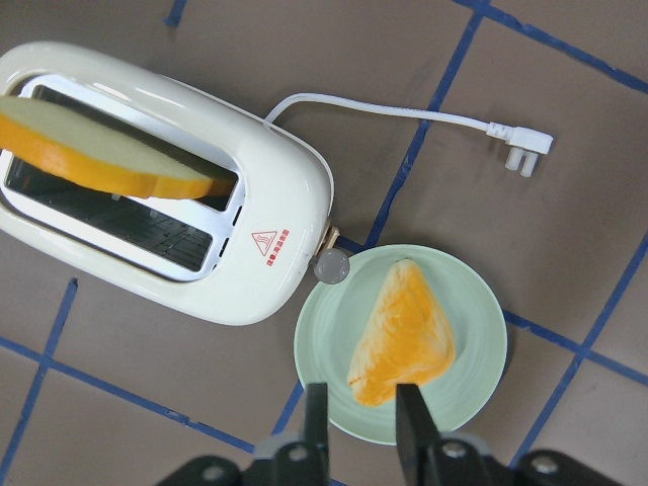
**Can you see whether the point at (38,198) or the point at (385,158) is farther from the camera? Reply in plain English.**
The point at (385,158) lies farther out.

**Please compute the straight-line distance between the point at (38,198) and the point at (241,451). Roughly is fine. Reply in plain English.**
About 0.32 metres apart.

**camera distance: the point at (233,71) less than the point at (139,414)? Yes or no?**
yes

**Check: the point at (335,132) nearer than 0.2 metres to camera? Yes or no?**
no

